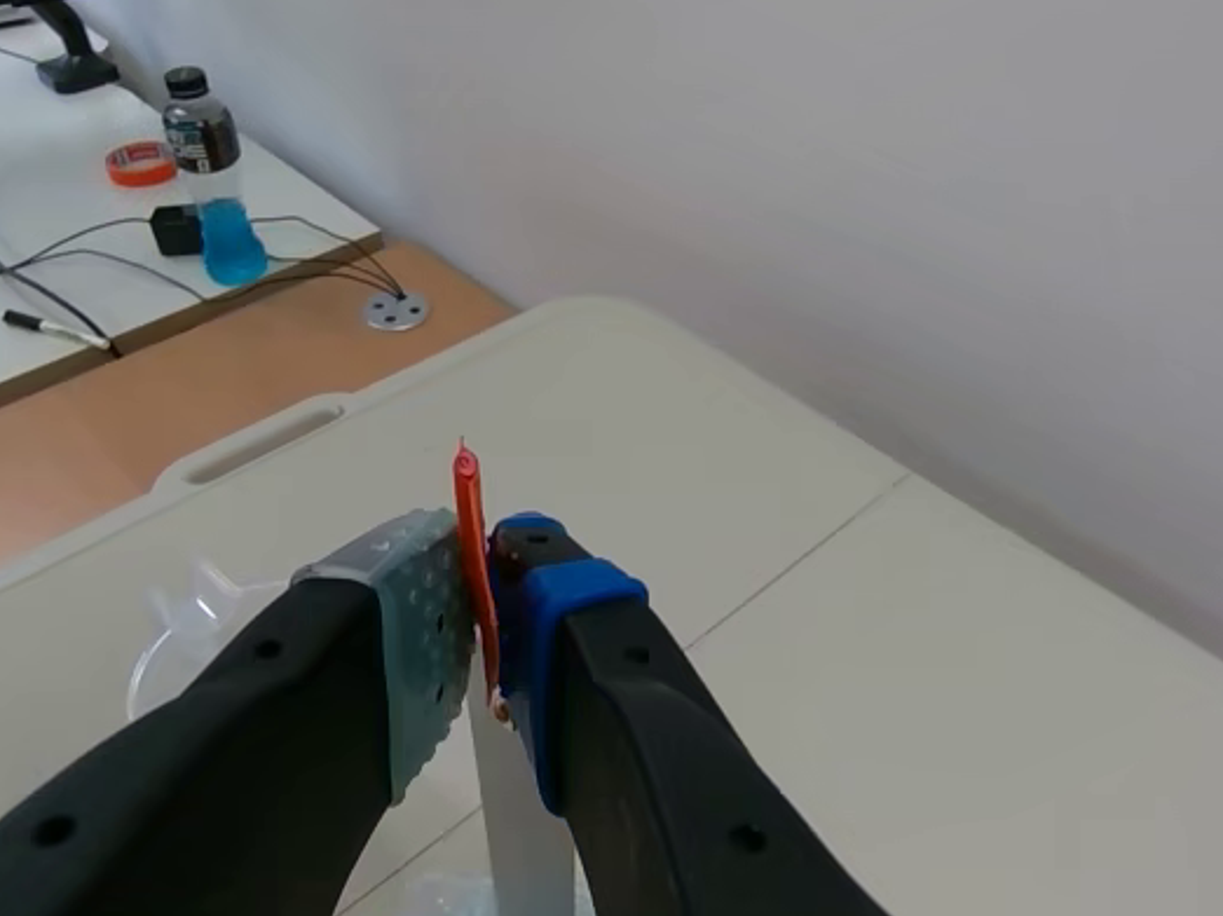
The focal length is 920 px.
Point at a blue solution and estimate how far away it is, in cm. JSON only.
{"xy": [235, 256], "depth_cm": 103.2}
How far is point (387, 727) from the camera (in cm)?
10.5
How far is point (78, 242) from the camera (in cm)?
108.5
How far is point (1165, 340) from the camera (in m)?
0.531
